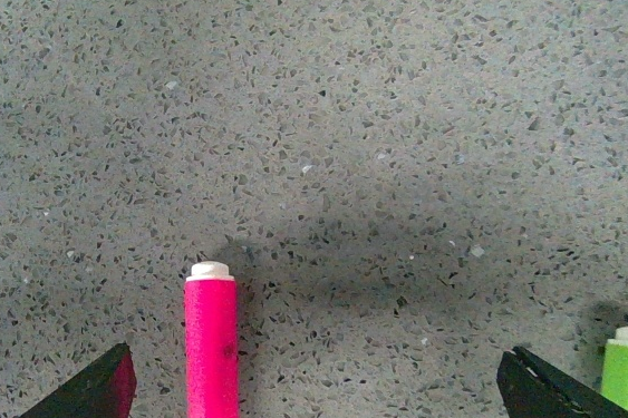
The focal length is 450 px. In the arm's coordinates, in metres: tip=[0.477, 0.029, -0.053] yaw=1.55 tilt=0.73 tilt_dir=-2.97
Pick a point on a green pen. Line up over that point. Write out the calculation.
Green pen: pixel (614, 387)
Going straight down, the gripper lands at: (316, 354)
Gap right in the picture: about 0.079 m
Gap up in the picture: about -0.006 m
Picture right, in the arm's axes = (cos(yaw), sin(yaw)) = (cos(1.55), sin(1.55)) = (0.021, 1.000)
Picture up, in the arm's axes = (-sin(yaw), cos(yaw)) = (-1.000, 0.021)
Move = gap right * picture right + gap up * picture up = 0.079 * (0.021, 1.000) + (-0.006) * (-1.000, 0.021) = (0.008, 0.079) m
Goal = tip + move = (0.477, 0.029) + (0.008, 0.079) = (0.485, 0.108) m
Length of the move = sqrt(0.008^2 + 0.079^2) = 0.079 m
Lined up already (within 0.02 m)? 0.079 >= 0.02, so no
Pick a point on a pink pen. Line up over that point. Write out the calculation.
Pink pen: pixel (210, 288)
Going straight down, the gripper lands at: (316, 354)
Gap right in the picture: about -0.030 m
Gap up in the picture: about 0.019 m
Picture right, in the arm's axes = (cos(yaw), sin(yaw)) = (cos(1.55), sin(1.55)) = (0.021, 1.000)
Picture up, in the arm's axes = (-sin(yaw), cos(yaw)) = (-1.000, 0.021)
Move = gap right * picture right + gap up * picture up = -0.030 * (0.021, 1.000) + 0.019 * (-1.000, 0.021) = (-0.020, -0.030) m
Goal = tip + move = (0.477, 0.029) + (-0.020, -0.030) = (0.457, -0.001) m
Length of the move = sqrt((-0.020)^2 + (-0.030)^2) = 0.036 m
Lined up already (within 0.02 m)? 0.036 >= 0.02, so no
